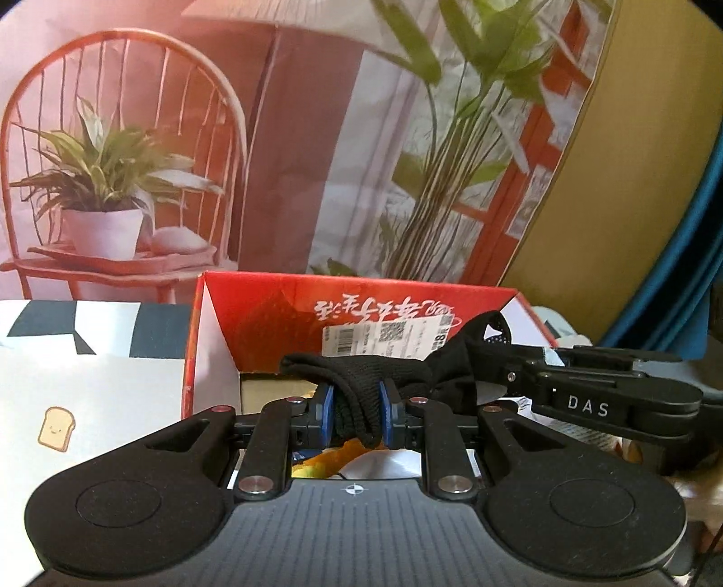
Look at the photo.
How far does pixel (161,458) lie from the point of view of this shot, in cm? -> Its depth is about 6.1cm.
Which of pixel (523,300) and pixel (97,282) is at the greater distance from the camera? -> My answer is pixel (97,282).
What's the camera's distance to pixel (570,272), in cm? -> Depth: 57.8cm.
